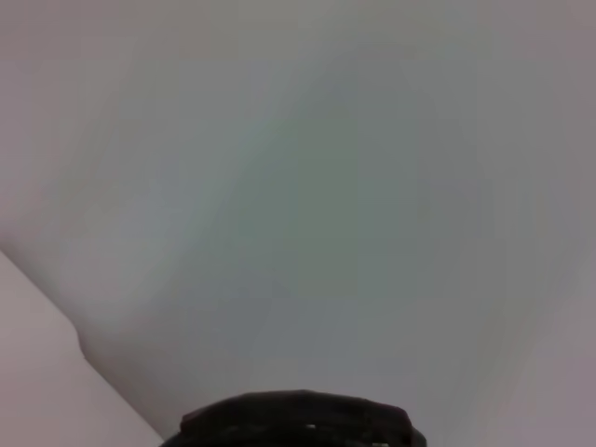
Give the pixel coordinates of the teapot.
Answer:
(298, 422)

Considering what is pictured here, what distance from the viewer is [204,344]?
496mm

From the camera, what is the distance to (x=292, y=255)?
47.5cm

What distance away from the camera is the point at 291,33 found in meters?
0.50

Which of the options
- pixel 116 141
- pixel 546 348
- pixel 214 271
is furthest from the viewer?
pixel 116 141

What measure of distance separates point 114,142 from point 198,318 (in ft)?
0.66

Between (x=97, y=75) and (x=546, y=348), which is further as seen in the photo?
(x=97, y=75)

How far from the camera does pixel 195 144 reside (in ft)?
1.73

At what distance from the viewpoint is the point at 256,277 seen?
1.592ft

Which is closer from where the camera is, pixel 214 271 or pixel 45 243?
pixel 214 271

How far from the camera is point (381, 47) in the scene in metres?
0.47

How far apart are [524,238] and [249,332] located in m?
0.23

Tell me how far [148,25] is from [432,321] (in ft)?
1.29

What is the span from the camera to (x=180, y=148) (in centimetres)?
53.3

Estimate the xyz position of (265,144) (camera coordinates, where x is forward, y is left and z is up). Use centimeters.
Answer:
(49.9, 3.4, 7.1)

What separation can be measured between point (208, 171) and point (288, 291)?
0.14m

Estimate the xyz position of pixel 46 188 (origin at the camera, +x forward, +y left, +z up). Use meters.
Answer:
(0.589, 0.267, 0.038)

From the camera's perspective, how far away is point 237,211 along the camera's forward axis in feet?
1.64
